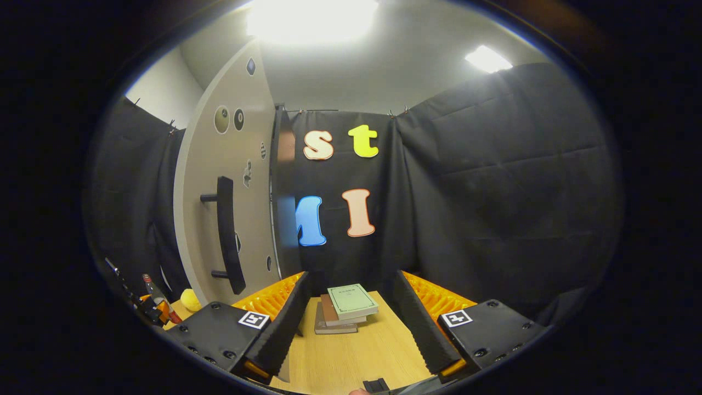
Relative to the camera, the point at x=319, y=321 sits at a depth of 20 inches.
The distance from the camera to the point at x=466, y=257 is 24 inches.
In the real scene, the point at x=440, y=101 and the point at x=319, y=321 are separated by 51 inches, point to point.
The segment joining the point at x=344, y=266 and the point at x=479, y=218 has a length of 28 inches.
